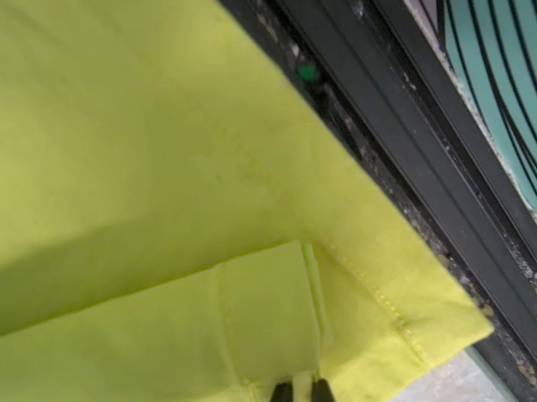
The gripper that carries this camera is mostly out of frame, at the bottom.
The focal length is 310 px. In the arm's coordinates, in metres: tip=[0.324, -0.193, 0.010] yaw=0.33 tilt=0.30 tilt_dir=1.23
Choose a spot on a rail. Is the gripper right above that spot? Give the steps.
Rail: pixel (419, 162)
Spot straight below the gripper: (291, 378)
Offset right in the picture ≈ 0.055 m
Offset up in the picture ≈ 0.065 m
Picture right, in the arm's axes = (cos(yaw), sin(yaw)) = (cos(0.33), sin(0.33)) = (0.946, 0.324)
Picture up, in the arm's axes = (-sin(yaw), cos(yaw)) = (-0.324, 0.946)
Move = offset right × picture right + offset up × picture up = 0.055 × (0.946, 0.324) + 0.065 × (-0.324, 0.946) = (0.031, 0.079) m
New position = tip + move = (0.324, -0.193) + (0.031, 0.079) = (0.355, -0.114) m
Length of the move = √(0.031² + 0.079²) = 0.085 m
Lined up (within 0.02 m)? 0.085 ≥ 0.02, so no
